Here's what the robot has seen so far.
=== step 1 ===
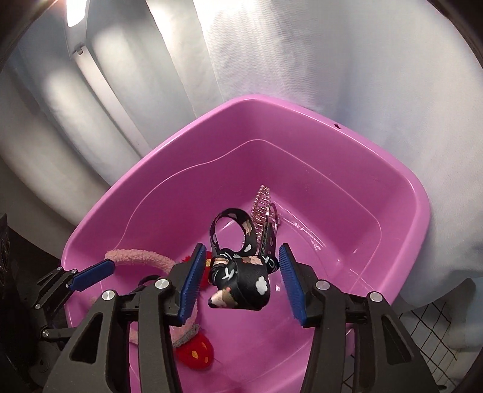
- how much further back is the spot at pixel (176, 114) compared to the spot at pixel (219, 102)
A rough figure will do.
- 2 inches
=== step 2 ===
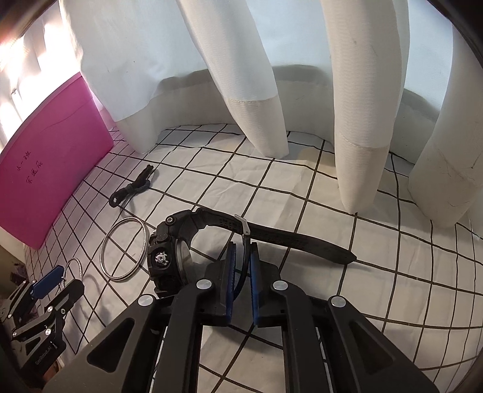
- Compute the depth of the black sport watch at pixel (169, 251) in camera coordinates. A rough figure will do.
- 4 inches
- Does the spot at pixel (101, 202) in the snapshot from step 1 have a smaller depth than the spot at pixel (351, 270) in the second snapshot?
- no
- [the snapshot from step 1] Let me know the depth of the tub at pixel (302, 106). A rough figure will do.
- 7 inches
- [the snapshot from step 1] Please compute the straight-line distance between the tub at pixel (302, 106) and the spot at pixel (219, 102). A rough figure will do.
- 7 inches
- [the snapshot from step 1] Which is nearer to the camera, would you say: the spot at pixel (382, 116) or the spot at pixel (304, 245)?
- the spot at pixel (382, 116)
